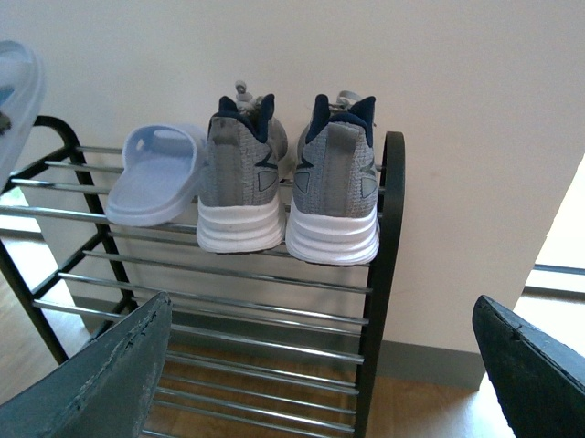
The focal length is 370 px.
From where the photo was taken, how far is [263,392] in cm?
78.7

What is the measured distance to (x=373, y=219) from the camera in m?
0.294

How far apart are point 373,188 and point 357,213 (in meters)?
0.024

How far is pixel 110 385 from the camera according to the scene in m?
0.070

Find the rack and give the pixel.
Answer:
(389, 274)

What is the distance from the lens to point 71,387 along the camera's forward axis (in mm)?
64

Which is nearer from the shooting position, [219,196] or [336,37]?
[219,196]

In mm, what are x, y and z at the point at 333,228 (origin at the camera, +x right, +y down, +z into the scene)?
(32, 4, 287)

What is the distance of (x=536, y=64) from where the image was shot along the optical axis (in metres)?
0.437

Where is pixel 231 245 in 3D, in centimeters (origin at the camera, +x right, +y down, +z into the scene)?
(-5.2, 1.9, 31.3)

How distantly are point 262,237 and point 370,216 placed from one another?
9.4cm

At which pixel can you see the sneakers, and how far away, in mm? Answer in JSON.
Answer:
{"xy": [239, 191], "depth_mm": 301}

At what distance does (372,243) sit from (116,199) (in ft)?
0.876

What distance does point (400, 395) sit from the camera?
0.769m

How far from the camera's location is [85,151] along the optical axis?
55.7 cm

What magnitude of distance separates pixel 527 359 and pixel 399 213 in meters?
0.221

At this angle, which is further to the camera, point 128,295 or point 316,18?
point 128,295

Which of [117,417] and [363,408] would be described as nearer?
[117,417]

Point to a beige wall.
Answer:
[457, 90]

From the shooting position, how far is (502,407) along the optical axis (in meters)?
0.086
